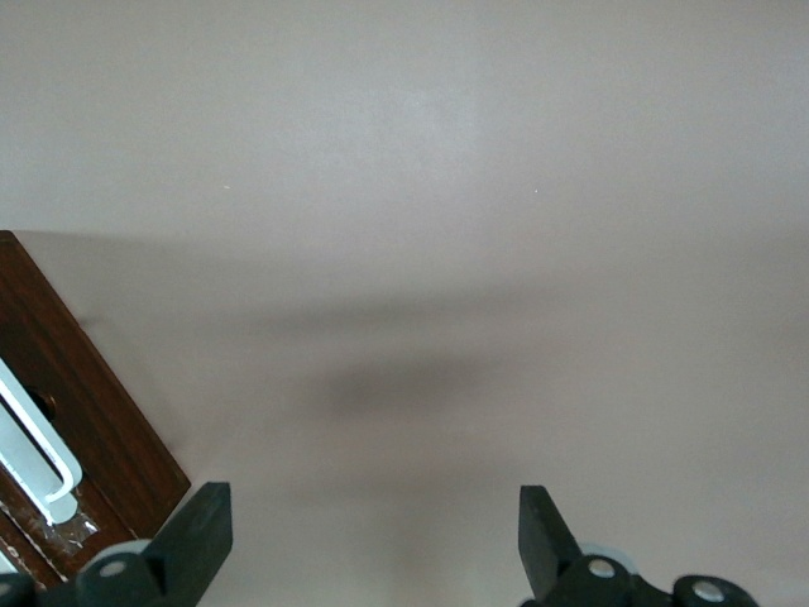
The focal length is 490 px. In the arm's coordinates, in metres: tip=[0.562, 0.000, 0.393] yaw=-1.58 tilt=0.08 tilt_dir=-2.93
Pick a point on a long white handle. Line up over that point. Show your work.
Long white handle: pixel (32, 436)
Spot straight below the gripper: (388, 271)
Gap right in the picture ≈ -0.281 m
Gap up in the picture ≈ -0.098 m
Picture right, in the arm's axes = (cos(yaw), sin(yaw)) = (cos(-1.58), sin(-1.58)) = (-0.009, -1.000)
Picture up, in the arm's axes = (-sin(yaw), cos(yaw)) = (1.000, -0.009)
Move = gap right × picture right + gap up × picture up = -0.281 × (-0.009, -1.000) + (-0.098) × (1.000, -0.009) = (-0.095, 0.282) m
New position = tip + move = (0.562, 0.000) + (-0.095, 0.282) = (0.467, 0.282) m
Distance to move = √((-0.095)² + 0.282²) = 0.298 m
Lined up before the move (within 0.02 m)? 0.298 ≥ 0.02, so no
